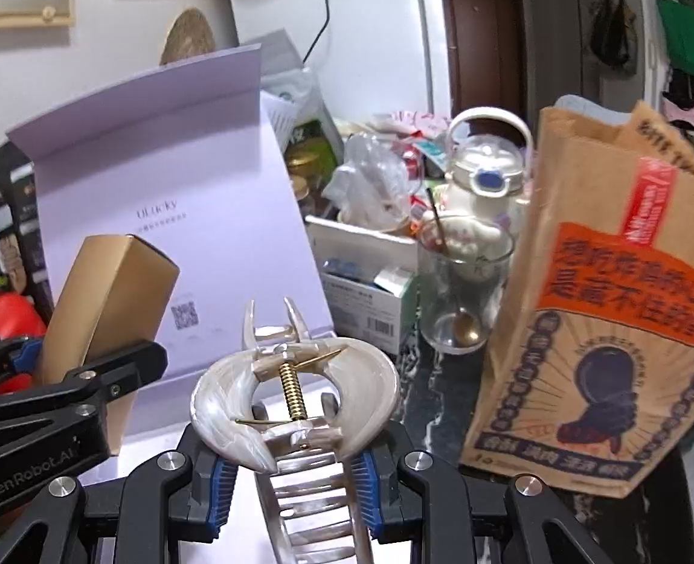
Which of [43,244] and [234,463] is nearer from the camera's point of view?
[234,463]

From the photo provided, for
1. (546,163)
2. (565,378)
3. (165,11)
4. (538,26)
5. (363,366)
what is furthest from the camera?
(538,26)

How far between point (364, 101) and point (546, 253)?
0.793 m

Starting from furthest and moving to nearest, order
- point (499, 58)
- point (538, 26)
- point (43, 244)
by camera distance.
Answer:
point (499, 58) → point (538, 26) → point (43, 244)

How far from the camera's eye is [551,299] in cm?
15.6

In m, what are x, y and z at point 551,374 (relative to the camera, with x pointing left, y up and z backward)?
(-0.115, -0.049, -0.179)

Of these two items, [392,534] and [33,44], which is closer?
[392,534]

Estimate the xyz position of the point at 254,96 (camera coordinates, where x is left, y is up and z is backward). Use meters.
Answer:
(0.078, 0.166, -0.295)

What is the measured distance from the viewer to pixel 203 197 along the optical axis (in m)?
0.276

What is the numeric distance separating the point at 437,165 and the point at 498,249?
1.007 ft

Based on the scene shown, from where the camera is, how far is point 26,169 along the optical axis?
23.8cm

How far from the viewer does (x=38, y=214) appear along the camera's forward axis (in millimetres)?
235

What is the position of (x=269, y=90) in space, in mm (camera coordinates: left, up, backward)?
(98, 260, -446)

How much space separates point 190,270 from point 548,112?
0.265 meters

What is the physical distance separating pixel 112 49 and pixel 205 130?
1.491 ft

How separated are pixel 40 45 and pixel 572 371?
2.317ft

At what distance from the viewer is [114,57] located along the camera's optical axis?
48.3 centimetres

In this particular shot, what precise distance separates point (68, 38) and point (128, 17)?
0.167 m

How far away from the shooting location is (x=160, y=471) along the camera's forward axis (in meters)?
0.068

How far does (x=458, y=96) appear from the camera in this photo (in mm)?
3212

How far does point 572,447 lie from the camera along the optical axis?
194 mm

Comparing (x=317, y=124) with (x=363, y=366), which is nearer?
(x=363, y=366)

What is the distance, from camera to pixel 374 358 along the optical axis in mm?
106
